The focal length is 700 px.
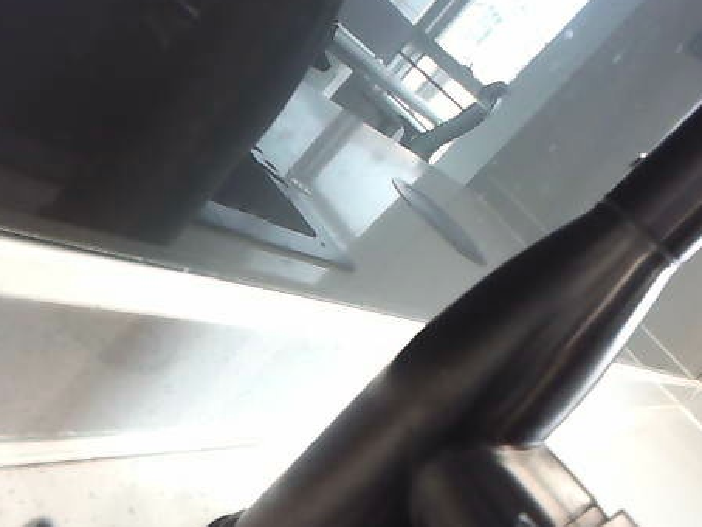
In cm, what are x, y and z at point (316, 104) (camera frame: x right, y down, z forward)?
(-1.0, -4.6, 20.5)

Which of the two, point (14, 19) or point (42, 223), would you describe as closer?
point (14, 19)

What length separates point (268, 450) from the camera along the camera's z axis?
264mm

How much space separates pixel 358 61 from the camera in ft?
0.67

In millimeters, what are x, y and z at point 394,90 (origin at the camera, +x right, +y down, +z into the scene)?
(14, -55, 224)

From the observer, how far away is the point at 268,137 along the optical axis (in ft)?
0.66

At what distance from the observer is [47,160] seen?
16.2cm

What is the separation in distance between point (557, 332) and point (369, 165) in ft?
0.34

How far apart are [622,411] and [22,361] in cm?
80.8

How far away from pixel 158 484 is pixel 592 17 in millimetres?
222

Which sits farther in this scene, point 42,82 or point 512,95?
point 512,95

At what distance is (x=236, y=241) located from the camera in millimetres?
220

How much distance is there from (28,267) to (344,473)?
0.09 m

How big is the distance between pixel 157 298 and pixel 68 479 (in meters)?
0.06

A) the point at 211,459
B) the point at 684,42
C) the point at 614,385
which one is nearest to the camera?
the point at 211,459

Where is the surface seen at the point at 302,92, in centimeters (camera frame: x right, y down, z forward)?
(-1.3, -4.8, 19.7)

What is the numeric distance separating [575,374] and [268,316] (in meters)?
0.09

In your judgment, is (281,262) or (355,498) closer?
(355,498)

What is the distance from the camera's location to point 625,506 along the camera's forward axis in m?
0.54

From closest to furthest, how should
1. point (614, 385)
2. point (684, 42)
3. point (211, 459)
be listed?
point (211, 459) → point (684, 42) → point (614, 385)

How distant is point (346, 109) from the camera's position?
0.21 meters

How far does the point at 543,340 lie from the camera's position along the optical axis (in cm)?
16.2

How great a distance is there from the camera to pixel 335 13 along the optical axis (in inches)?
7.23
